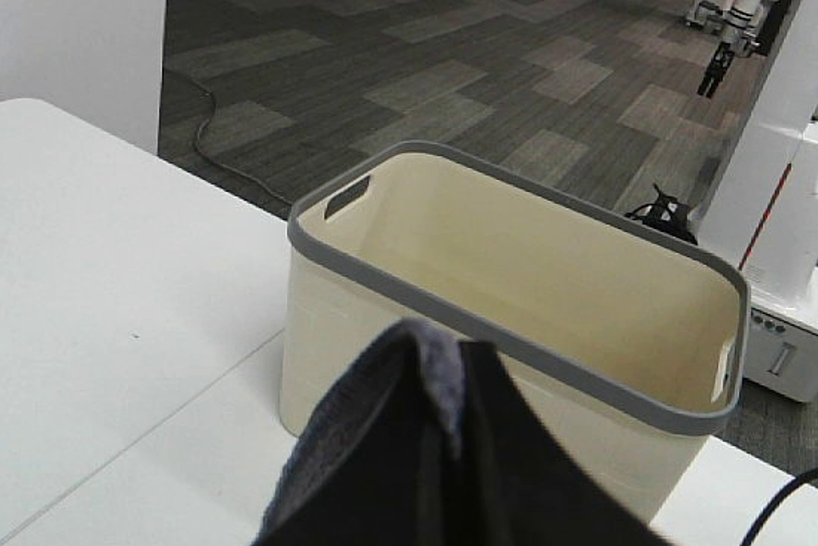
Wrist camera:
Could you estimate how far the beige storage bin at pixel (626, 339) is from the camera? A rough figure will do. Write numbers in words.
Seven hundred twenty-two millimetres.
